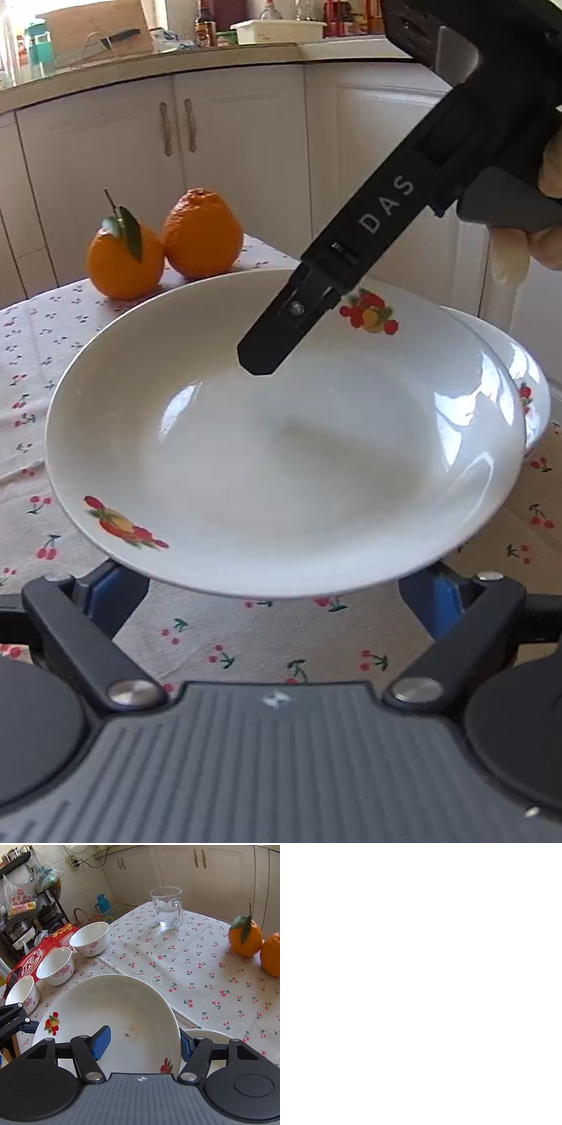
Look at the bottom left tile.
Estimate how far from the lens the red box at pixel <31, 959> is. (in centimeters)
=> Roughly 59.0 cm
Estimate how far from the lens point <142, 943> is. (in centimeters)
=> Roughly 38.4 cm
Estimate how far from the lens point <89, 1039> is. (in centimeters)
=> Roughly 10.1 cm
Estimate how far from the lens point <206, 992> is. (in centimeters)
=> Roughly 25.8 cm
Estimate how far from the lens point <190, 962> is. (in centimeters)
=> Roughly 30.9 cm
Estimate how far from the lens point <214, 947> is. (in centimeters)
=> Roughly 32.1 cm
what is distance between the red box at pixel <31, 959> and point <142, 943>
(in centimeters)
=> Roughly 53.1 cm
Which one is closer up, point <209, 869> or point <102, 907>?
=> Point <209, 869>
